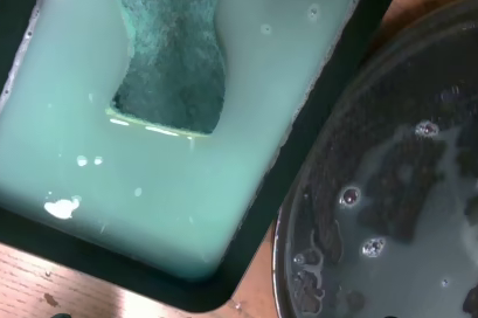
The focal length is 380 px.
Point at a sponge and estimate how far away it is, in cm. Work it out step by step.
Position in the image: (171, 61)
Edge pixels: (132, 58), (224, 63)
Size in pixels = √((224 - 132)² + (63 - 58)²) = 92 px
Physical size ≈ 5.6 cm
Distance = focal length × physical size / size in pixels = 380 × 5.6 / 92 = 23.1 cm
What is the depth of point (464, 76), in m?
0.273
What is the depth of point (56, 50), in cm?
22.8
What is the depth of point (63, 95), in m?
0.235
